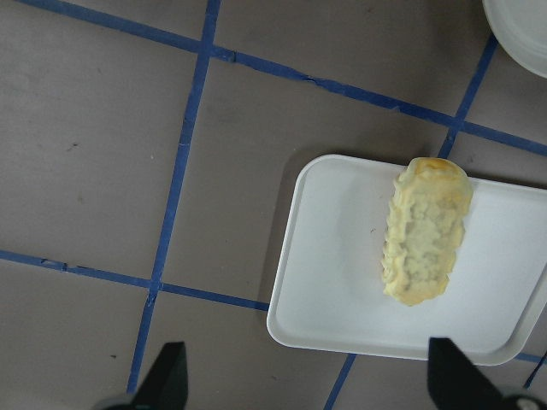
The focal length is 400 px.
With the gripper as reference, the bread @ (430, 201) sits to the right.
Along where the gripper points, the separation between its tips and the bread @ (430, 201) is 7.3 in.
